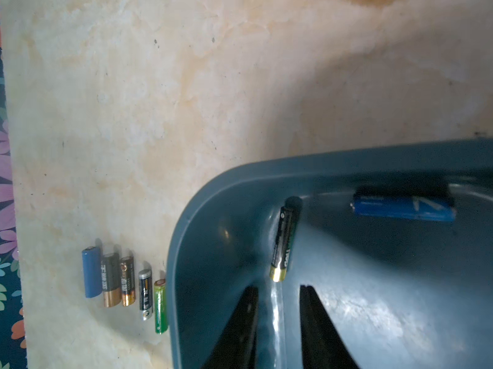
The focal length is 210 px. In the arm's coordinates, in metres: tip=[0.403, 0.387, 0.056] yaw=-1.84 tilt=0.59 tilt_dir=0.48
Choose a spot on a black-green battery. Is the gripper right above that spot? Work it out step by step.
Black-green battery: pixel (159, 331)
Where the gripper would land: (301, 268)
Error right in the picture ~ -0.121 m
Error up in the picture ~ -0.071 m
Picture right, in the arm's axes = (cos(yaw), sin(yaw)) = (cos(-1.84), sin(-1.84)) = (-0.266, -0.964)
Picture up, in the arm's axes = (-sin(yaw), cos(yaw)) = (0.964, -0.266)
Move = error right * picture right + error up * picture up = -0.121 * (-0.266, -0.964) + (-0.071) * (0.964, -0.266) = (-0.036, 0.136) m
Goal = tip + move = (0.403, 0.387) + (-0.036, 0.136) = (0.367, 0.523) m
Length of the move = sqrt((-0.036)**2 + 0.136**2) = 0.141 m
Lined up (within 0.02 m)? 0.141 >= 0.02, so no
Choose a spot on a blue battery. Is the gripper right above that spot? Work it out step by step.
Blue battery: pixel (91, 252)
Where the gripper would land: (301, 268)
Error right in the picture ~ -0.213 m
Error up in the picture ~ -0.021 m (as if seen from straight overhead; perspective puts the point's pixel above the landing spot)
Picture right, in the arm's axes = (cos(yaw), sin(yaw)) = (cos(-1.84), sin(-1.84)) = (-0.266, -0.964)
Picture up, in the arm's axes = (-sin(yaw), cos(yaw)) = (0.964, -0.266)
Move = error right * picture right + error up * picture up = -0.213 * (-0.266, -0.964) + (-0.021) * (0.964, -0.266) = (0.036, 0.211) m
Goal = tip + move = (0.403, 0.387) + (0.036, 0.211) = (0.439, 0.598) m
Length of the move = sqrt(0.036**2 + 0.211**2) = 0.214 m
Lined up (within 0.02 m)? 0.214 >= 0.02, so no
